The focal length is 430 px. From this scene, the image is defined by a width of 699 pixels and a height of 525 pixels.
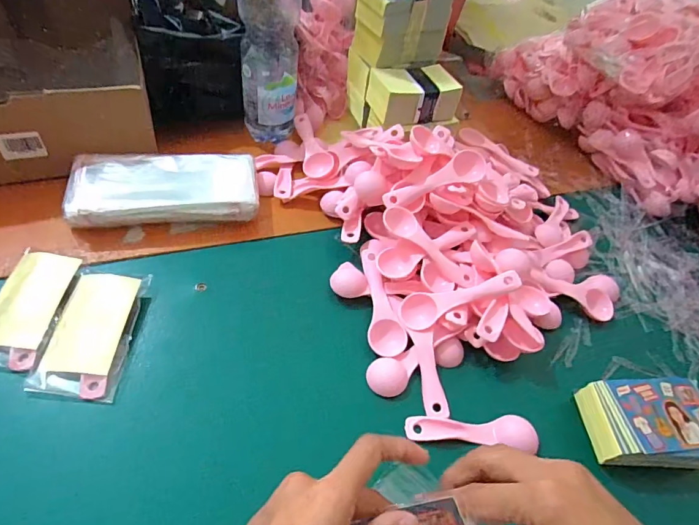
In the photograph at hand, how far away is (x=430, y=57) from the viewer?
529 millimetres

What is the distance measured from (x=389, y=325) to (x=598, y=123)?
46.3 centimetres

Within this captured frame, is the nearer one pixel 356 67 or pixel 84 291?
pixel 84 291

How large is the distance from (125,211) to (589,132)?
2.078ft

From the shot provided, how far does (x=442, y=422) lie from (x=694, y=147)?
1.592 ft

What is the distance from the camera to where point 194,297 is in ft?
1.329

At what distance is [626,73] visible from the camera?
1.860 ft

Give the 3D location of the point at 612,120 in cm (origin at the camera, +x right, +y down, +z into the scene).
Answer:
(36.4, -19.7, 61.1)

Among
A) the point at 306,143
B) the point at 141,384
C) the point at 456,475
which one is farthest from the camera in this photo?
the point at 306,143

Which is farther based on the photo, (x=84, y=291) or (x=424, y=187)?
(x=424, y=187)

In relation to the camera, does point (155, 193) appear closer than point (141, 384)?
No

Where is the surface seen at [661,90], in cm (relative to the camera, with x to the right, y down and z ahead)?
(38.4, -21.2, 54.7)

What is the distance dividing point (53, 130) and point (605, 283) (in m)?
0.622

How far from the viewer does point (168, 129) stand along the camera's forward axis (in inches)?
20.32

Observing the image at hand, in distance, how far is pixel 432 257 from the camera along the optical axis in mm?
430

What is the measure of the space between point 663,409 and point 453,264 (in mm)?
209

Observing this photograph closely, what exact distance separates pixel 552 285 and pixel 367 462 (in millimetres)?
342

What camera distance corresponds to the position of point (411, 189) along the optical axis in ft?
1.444

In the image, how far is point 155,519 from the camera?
31.6 centimetres

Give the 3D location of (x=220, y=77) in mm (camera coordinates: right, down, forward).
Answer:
(-160, -228, 516)

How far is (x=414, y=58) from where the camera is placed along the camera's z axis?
52.2cm

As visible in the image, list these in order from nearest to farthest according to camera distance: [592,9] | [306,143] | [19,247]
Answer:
[19,247] → [306,143] → [592,9]

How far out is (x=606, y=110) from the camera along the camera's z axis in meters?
0.614
